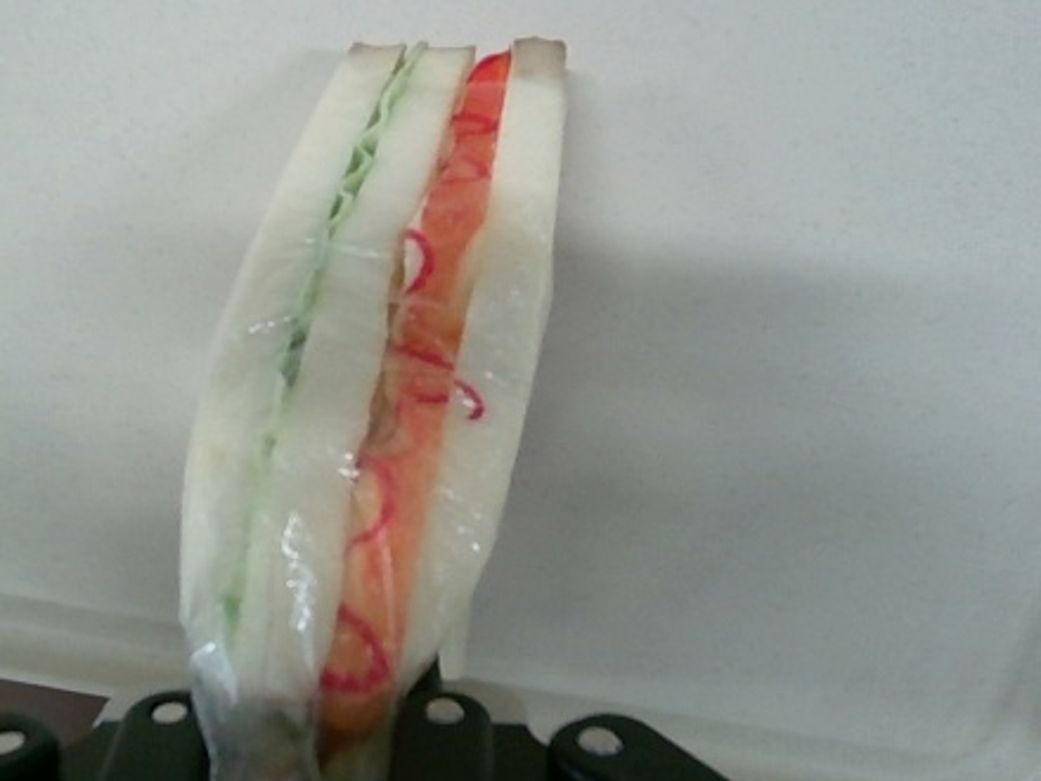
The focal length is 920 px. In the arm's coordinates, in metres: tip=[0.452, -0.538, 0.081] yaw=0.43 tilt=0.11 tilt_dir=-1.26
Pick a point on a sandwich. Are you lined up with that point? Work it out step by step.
Sandwich: pixel (386, 382)
Spot straight below the gripper: (335, 640)
Gap right in the image ≈ 0.010 m
Gap up in the image ≈ 0.056 m
Image right, in the arm's axes = (cos(yaw), sin(yaw)) = (cos(0.43), sin(0.43)) = (0.909, 0.417)
Image up, in the arm's axes = (-sin(yaw), cos(yaw)) = (-0.417, 0.909)
Move = gap right × image right + gap up × image up = 0.010 × (0.909, 0.417) + 0.056 × (-0.417, 0.909) = (-0.014, 0.055) m
Target = tip + move = (0.452, -0.538) + (-0.014, 0.055) = (0.438, -0.483) m
Length of the move = √((-0.014)² + 0.055²) = 0.057 m
Lined up (within 0.02 m)? 0.057 ≥ 0.02, so no
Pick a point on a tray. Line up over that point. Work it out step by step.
Tray: pixel (824, 240)
Spot straight below the gripper: (335, 640)
Gap right in the image ≈ 0.113 m
Gap up in the image ≈ 0.058 m
Image right, in the arm's axes = (cos(yaw), sin(yaw)) = (cos(0.43), sin(0.43)) = (0.909, 0.417)
Image up, in the arm's axes = (-sin(yaw), cos(yaw)) = (-0.417, 0.909)
Move = gap right × image right + gap up × image up = 0.113 × (0.909, 0.417) + 0.058 × (-0.417, 0.909) = (0.079, 0.100) m
Target = tip + move = (0.452, -0.538) + (0.079, 0.100) = (0.531, -0.438) m
Length of the move = √(0.079² + 0.100²) = 0.127 m
Lined up to begin with (within 0.02 m)? 0.127 ≥ 0.02, so no
